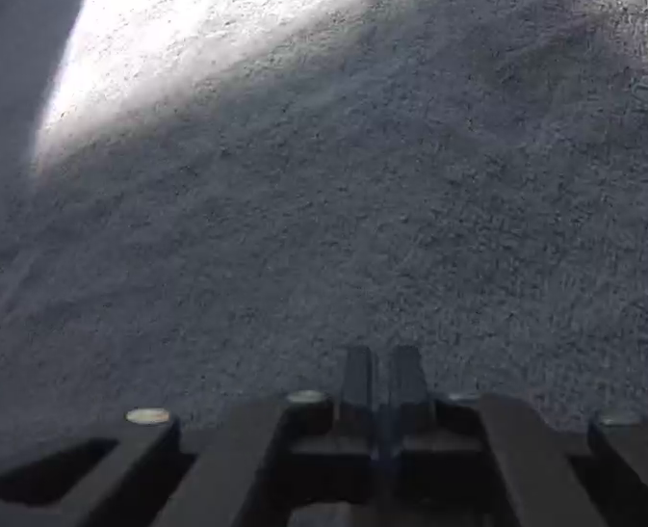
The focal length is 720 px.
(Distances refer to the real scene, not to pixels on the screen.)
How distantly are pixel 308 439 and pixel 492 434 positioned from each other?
26mm

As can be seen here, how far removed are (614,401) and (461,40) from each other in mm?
147

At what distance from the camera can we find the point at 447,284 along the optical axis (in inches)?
7.69

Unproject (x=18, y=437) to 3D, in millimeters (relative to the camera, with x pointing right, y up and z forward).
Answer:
(-130, -76, 281)

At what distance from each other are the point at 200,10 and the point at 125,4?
130mm

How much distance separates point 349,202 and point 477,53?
0.224 ft

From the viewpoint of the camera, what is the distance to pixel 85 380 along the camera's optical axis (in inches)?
10.79

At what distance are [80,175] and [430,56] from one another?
211mm

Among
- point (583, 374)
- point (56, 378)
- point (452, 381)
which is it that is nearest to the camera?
point (583, 374)

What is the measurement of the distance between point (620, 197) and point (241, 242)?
13.8 cm

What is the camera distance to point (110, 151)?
364 millimetres

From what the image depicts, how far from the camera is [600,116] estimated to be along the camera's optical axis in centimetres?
19.0

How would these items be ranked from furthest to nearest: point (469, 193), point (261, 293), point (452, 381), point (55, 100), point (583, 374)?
point (55, 100)
point (261, 293)
point (469, 193)
point (452, 381)
point (583, 374)

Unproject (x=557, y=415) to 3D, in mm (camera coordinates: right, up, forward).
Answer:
(52, -36, 155)

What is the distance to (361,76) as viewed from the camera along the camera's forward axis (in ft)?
0.883

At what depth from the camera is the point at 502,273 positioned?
187mm

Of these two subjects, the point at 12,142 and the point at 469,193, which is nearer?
the point at 469,193

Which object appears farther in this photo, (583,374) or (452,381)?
(452,381)

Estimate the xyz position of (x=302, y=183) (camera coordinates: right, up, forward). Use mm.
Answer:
(-8, 28, 255)

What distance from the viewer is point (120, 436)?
0.288 ft

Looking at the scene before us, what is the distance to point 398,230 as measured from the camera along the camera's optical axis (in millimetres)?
216

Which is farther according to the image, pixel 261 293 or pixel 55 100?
pixel 55 100

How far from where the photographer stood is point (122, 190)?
33.5 centimetres
